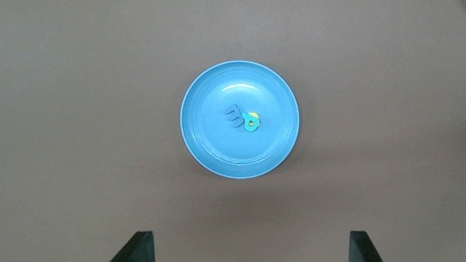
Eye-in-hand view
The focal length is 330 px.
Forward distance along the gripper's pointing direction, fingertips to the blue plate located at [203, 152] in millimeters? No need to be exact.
395 millimetres
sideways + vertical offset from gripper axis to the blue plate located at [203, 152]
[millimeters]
left: 108 millimetres, down: 39 millimetres
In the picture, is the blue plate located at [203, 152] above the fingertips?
yes
